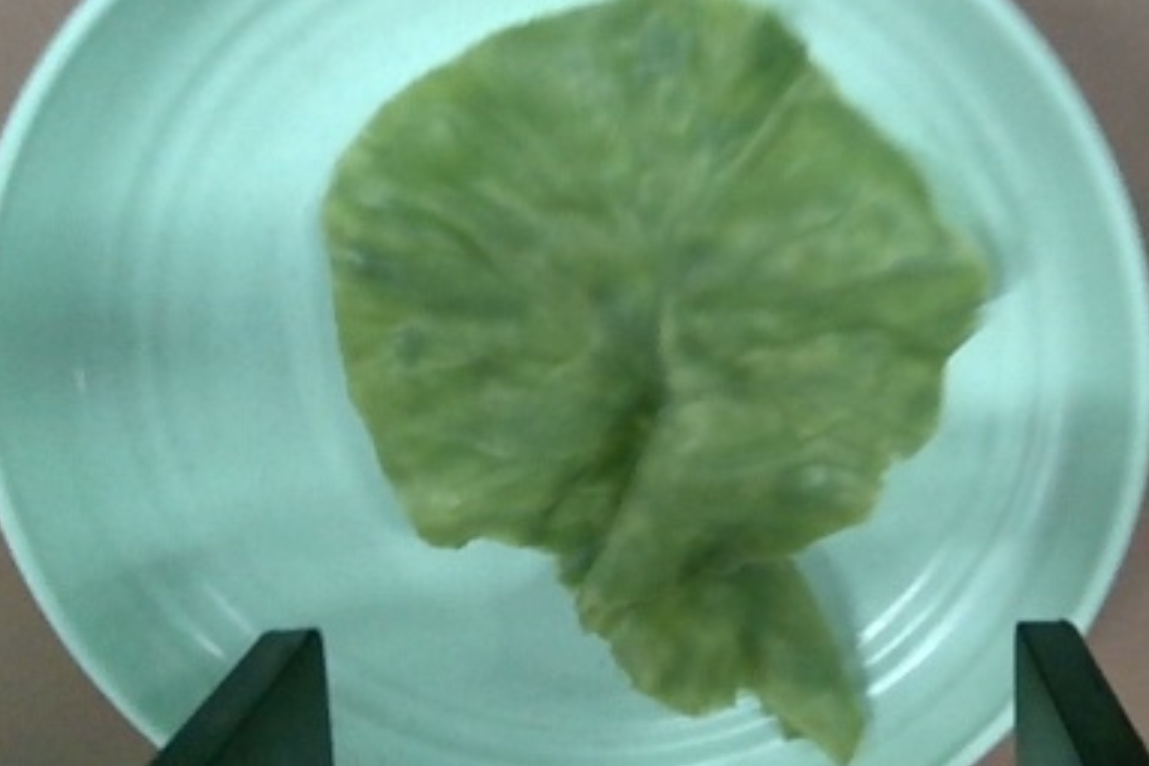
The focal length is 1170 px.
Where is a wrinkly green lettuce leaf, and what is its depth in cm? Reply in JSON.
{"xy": [655, 300], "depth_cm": 19.9}
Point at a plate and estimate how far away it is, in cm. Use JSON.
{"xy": [179, 465], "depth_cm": 21.0}
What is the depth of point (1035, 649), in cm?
13.9
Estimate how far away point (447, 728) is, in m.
0.22
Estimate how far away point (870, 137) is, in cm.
19.8
